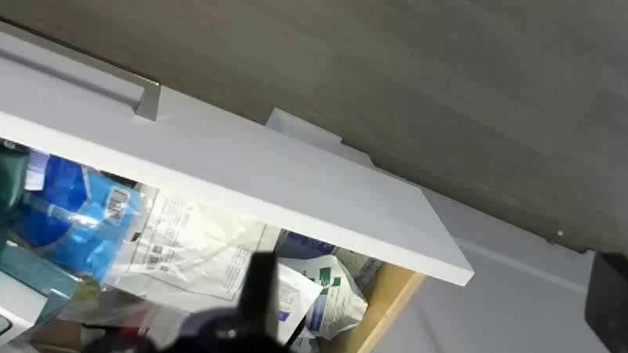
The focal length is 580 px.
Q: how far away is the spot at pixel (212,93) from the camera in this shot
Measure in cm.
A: Its depth is about 111.5 cm.
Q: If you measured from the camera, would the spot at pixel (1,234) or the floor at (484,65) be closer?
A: The nearer one is the spot at pixel (1,234).
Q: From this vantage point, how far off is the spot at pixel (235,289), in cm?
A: Maybe 57.2 cm.
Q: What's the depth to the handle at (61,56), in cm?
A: It's about 46.5 cm away.
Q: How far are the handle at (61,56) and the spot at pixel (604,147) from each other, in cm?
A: I get 123.1 cm.
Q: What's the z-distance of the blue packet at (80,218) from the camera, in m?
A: The blue packet at (80,218) sits about 0.513 m away.
